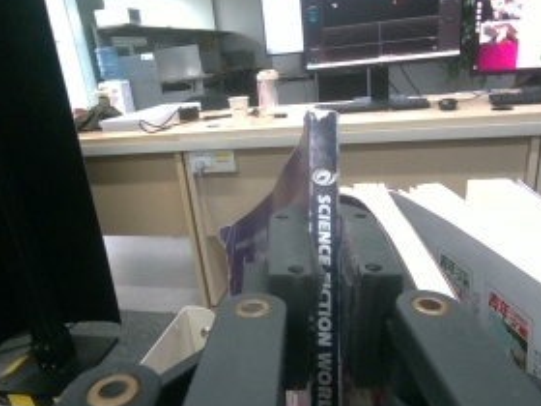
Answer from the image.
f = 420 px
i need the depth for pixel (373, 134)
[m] 1.359 m.
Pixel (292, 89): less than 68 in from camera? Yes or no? No.
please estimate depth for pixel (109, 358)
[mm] 1541 mm.
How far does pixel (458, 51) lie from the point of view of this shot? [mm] 1624 mm.
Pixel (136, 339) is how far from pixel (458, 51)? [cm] 168.5 cm.
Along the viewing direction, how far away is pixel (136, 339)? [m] 1.638 m.
